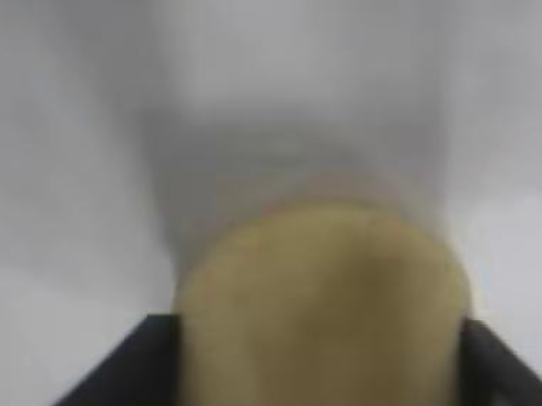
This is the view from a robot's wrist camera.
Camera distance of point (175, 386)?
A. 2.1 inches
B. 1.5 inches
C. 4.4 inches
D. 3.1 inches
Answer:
C
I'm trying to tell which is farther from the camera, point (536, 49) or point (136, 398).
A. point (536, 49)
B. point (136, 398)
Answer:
A
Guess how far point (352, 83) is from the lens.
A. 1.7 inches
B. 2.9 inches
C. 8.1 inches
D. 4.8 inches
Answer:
D
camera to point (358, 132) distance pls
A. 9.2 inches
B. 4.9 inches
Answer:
B
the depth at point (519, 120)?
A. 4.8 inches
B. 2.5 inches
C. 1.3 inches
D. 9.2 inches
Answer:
A
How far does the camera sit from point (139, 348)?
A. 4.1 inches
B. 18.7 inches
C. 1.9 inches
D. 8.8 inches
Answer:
A
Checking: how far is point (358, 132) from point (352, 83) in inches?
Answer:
0.3 inches
